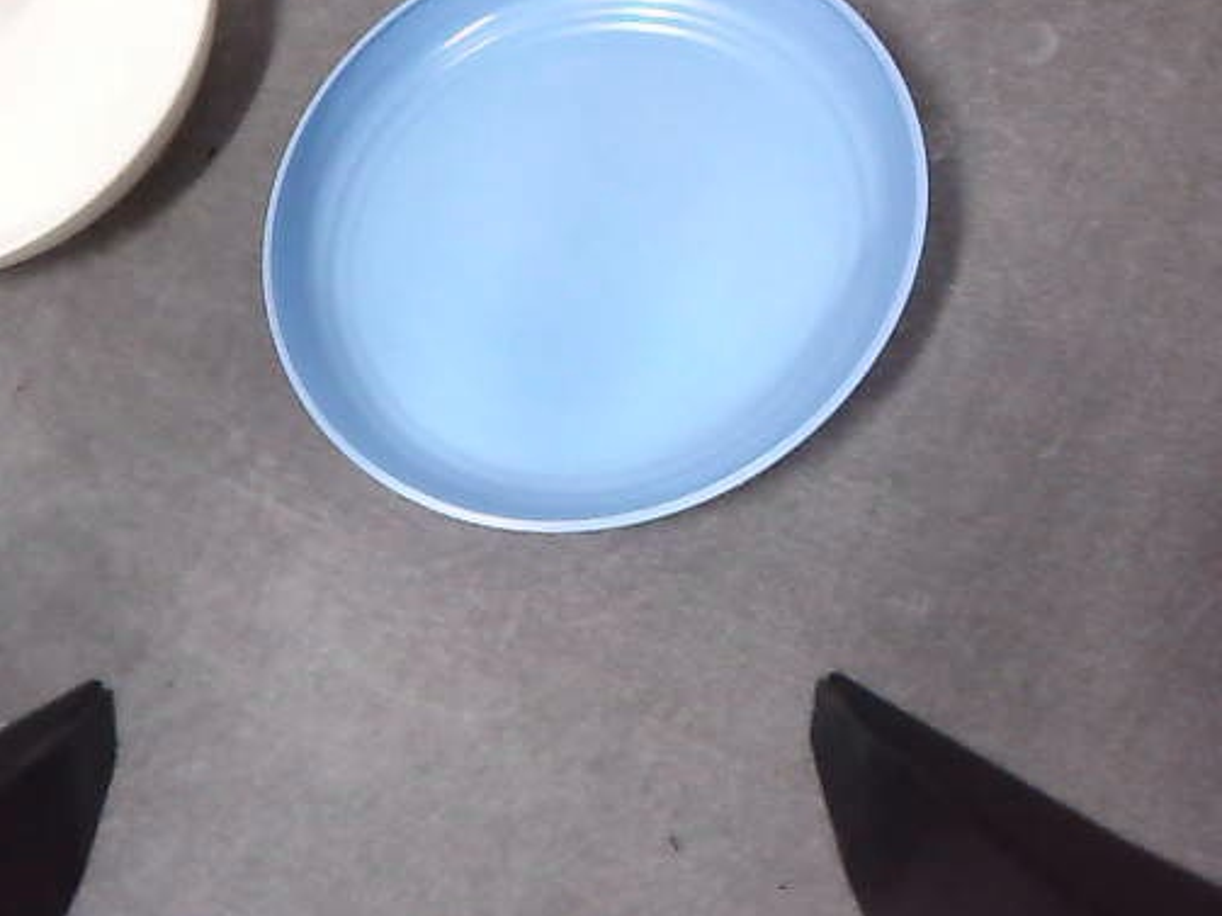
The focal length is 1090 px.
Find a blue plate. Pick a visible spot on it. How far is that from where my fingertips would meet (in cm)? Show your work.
Where the fingertips would meet: pixel (472, 714), depth: about 12.3 cm
Blue plate: pixel (598, 224), depth: about 35.2 cm
Ahead = object depth - fingertip depth = 35.2 - 12.3 = 22.9 cm
Right of the fingertips: about 4.2 cm
Down from the fingertips: about -10.2 cm
Distance = sqrt(ahead^2 + right^2 + down^2) = sqrt(22.9^2 + 4.2^2 + (-10.2)^2) = 25.4 cm
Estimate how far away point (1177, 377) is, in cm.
29.7
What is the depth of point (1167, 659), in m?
0.278
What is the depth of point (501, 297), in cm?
35.2
